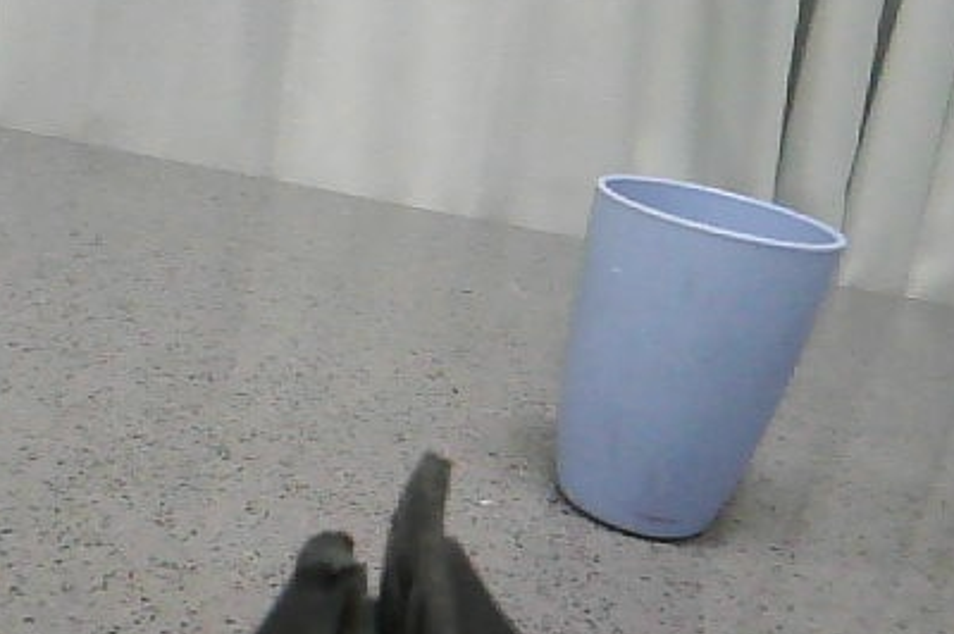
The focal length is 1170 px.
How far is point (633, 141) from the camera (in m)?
0.78
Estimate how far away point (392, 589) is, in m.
0.12
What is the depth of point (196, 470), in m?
0.37
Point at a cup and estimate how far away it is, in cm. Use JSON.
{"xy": [704, 284], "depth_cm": 33.9}
